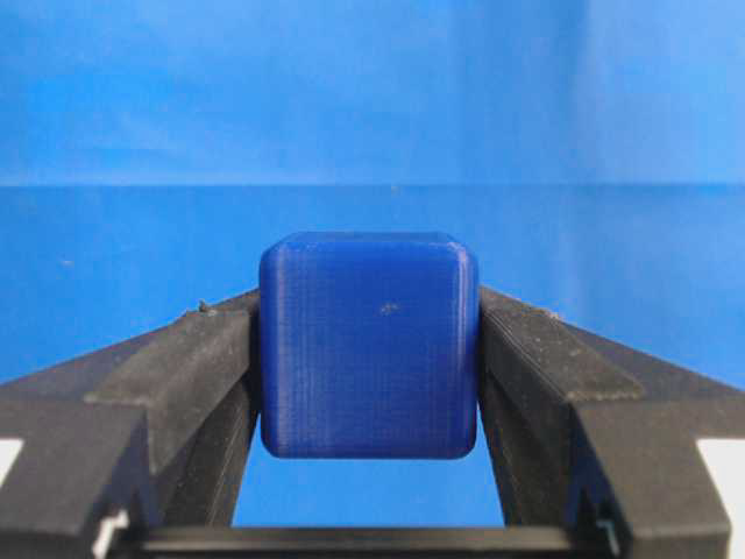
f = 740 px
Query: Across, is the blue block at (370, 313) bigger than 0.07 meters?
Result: no
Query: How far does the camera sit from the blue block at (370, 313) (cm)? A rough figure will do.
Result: 14 centimeters from the camera.
